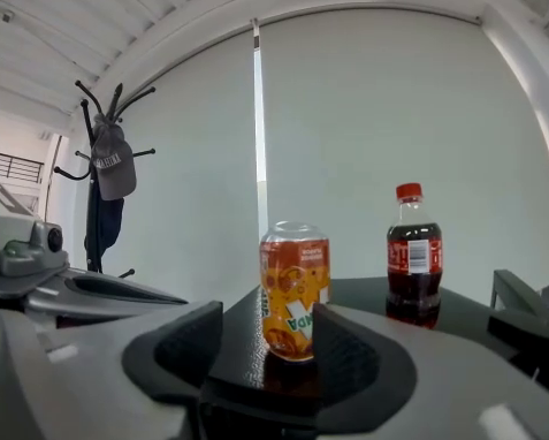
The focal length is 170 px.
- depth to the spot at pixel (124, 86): 1082 millimeters
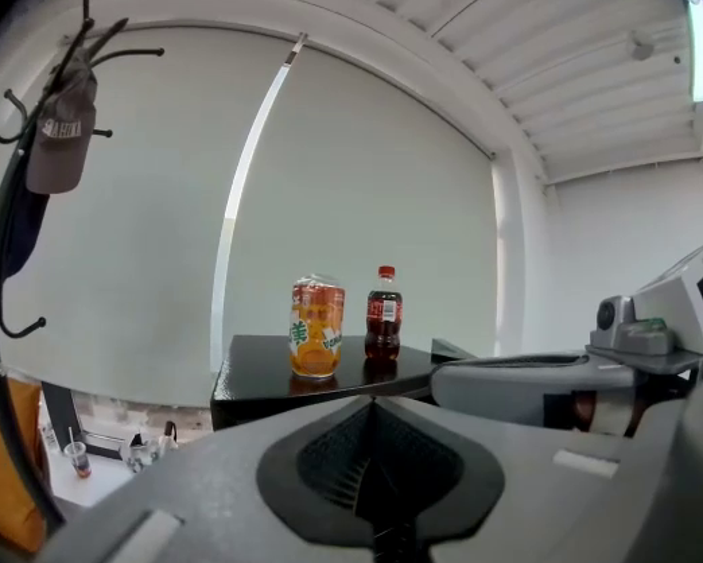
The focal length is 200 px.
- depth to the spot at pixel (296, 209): 768 millimeters
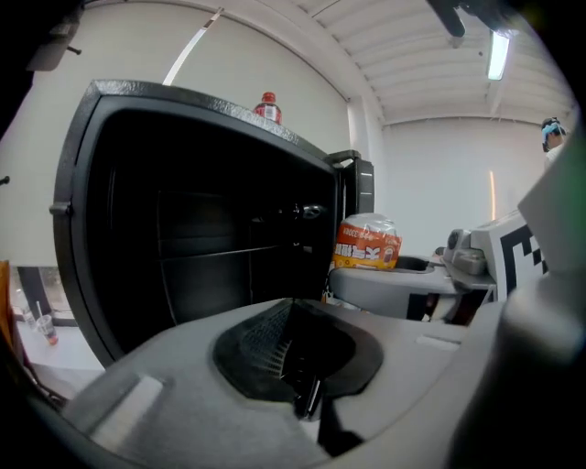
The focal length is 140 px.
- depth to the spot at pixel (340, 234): 138 millimeters
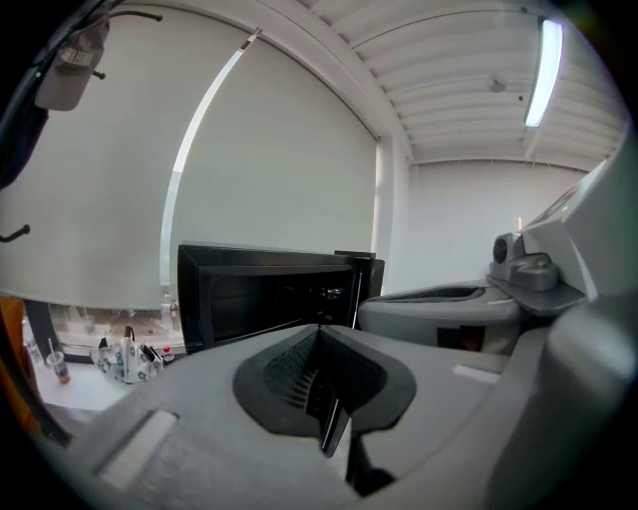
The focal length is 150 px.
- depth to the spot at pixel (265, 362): 60 millimeters
